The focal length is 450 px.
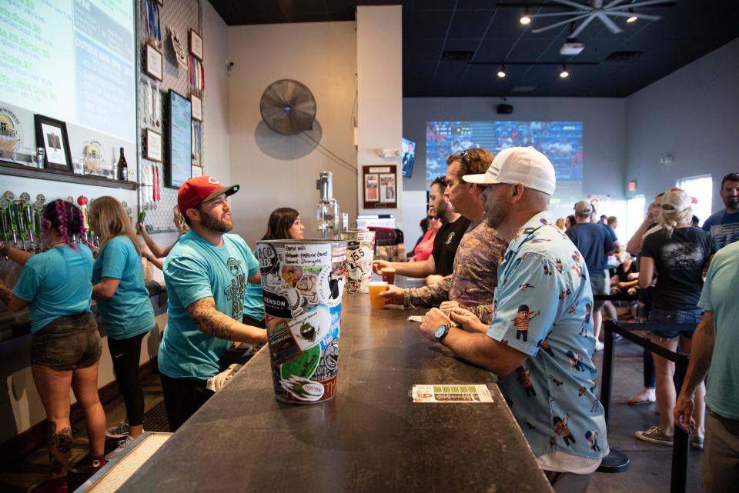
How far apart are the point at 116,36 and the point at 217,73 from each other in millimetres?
2336

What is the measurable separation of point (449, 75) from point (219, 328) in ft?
28.6

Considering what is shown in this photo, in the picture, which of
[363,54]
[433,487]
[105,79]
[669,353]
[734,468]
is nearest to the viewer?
[433,487]

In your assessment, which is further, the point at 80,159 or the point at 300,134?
the point at 300,134

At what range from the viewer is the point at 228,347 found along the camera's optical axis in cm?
195

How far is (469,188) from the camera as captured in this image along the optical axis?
2.05 meters

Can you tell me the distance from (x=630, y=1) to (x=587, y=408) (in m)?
6.81

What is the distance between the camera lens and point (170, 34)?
4.75 metres

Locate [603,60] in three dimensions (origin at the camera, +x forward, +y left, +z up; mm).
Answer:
(8297, -4334, 3445)

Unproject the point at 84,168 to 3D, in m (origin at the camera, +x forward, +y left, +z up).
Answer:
(3.38, 2.15, 0.59)

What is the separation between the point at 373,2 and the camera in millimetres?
5816

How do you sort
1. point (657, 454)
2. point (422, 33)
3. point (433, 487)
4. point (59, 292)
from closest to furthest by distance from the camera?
point (433, 487), point (59, 292), point (657, 454), point (422, 33)

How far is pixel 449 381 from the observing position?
993 mm

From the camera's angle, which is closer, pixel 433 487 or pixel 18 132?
pixel 433 487

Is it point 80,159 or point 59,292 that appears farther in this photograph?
point 80,159

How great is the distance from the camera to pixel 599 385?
13.4ft

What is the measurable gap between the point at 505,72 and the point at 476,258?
828cm

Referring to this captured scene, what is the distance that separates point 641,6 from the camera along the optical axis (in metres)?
5.63

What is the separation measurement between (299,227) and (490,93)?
844 cm

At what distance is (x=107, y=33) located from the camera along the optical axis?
366cm

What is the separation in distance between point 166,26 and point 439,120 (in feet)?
23.8

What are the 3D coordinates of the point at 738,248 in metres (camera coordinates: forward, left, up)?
(1.61, -1.33, -0.01)

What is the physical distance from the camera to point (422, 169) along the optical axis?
10.9 metres
